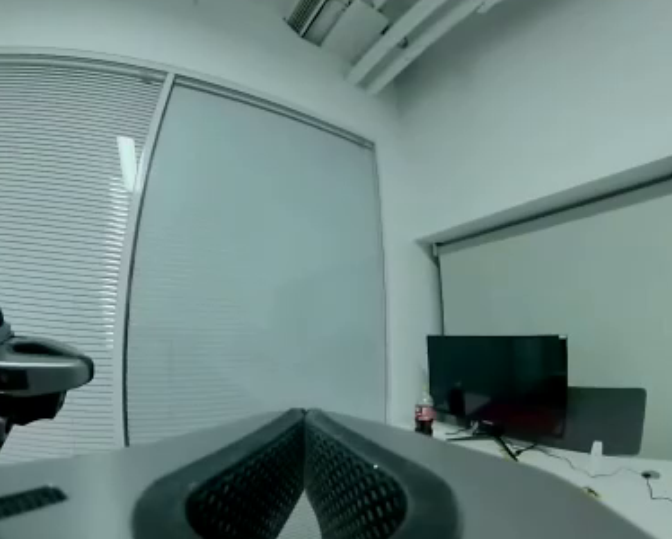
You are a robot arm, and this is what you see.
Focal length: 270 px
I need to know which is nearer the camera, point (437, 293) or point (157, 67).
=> point (157, 67)
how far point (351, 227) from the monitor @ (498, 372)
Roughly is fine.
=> 0.87m
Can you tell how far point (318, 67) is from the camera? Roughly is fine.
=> 1.37m
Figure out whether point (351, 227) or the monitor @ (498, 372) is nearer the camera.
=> the monitor @ (498, 372)
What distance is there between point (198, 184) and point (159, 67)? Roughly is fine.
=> 0.57m
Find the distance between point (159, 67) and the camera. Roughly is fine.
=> 0.83m
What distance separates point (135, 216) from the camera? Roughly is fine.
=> 0.75m
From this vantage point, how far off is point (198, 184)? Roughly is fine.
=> 0.90m
